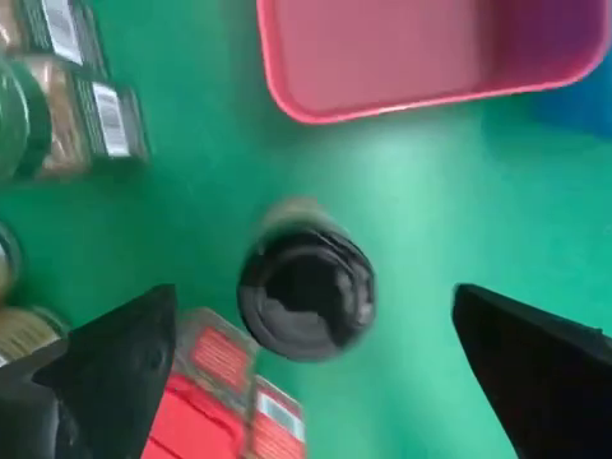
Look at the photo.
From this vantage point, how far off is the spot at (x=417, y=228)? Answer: 0.234 m.
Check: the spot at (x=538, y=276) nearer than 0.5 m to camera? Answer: Yep.
